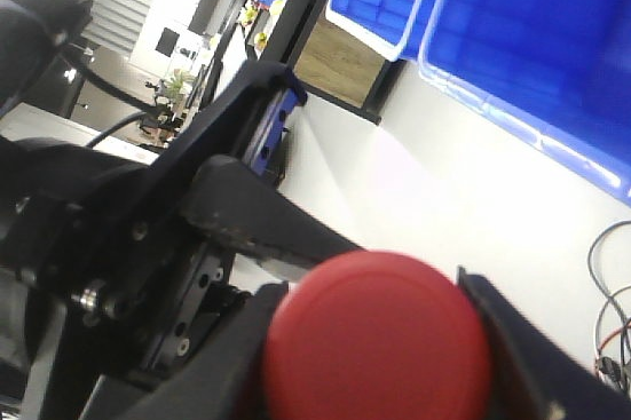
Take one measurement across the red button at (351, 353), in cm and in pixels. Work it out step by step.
Physical size ≈ 3.6 cm
Opposite edges: (265, 353), (488, 353)
Size in the image = 488 - 265 = 223 px
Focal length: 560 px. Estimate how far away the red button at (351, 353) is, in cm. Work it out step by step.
Depth = focal length × physical size / size in the image = 560 × 3.6 / 223 = 9.0 cm
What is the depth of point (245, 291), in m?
0.198
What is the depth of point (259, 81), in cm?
18.6
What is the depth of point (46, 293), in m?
0.142
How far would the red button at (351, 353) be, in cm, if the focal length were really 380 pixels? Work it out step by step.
Depth = focal length × physical size / size in the image = 380 × 3.6 / 223 = 6.1 cm
